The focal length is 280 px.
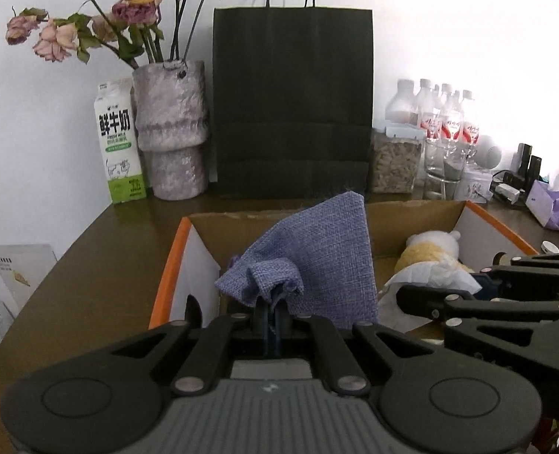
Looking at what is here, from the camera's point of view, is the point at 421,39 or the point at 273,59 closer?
the point at 273,59

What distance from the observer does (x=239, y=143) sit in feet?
1.39

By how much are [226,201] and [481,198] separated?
0.51 meters

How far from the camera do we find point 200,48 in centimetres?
42.5

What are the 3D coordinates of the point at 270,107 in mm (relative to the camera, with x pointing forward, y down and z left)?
(401, -185, 13)

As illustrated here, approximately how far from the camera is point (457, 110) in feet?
1.55

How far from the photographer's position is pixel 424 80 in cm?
44.6

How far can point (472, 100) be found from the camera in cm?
46.7

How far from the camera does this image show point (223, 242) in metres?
0.27

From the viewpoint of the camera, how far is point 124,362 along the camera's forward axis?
60 millimetres

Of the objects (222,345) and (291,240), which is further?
(291,240)

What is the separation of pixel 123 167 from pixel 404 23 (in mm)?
628

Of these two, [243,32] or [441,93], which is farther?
[441,93]

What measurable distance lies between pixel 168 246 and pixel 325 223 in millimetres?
256

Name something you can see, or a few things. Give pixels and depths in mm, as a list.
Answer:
- purple cloth (318, 254): 149 mm

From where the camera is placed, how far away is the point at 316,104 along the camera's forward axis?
400mm

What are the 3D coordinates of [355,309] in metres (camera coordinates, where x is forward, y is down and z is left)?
(0.139, 0.044, -0.041)

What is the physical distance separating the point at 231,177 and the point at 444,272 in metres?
0.37
